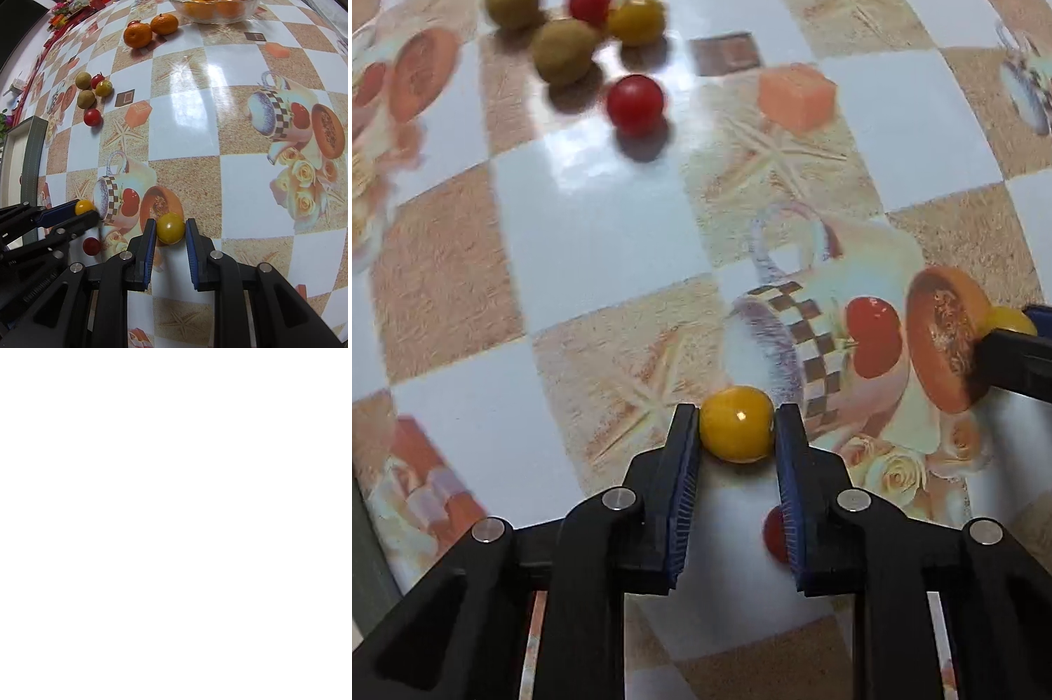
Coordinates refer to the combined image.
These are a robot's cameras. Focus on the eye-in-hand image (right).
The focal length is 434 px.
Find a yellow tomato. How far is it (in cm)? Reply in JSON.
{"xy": [736, 423], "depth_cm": 11.3}
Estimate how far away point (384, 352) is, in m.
0.118
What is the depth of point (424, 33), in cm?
12.9
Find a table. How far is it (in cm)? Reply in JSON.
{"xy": [608, 218], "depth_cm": 13.1}
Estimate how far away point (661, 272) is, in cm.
13.1
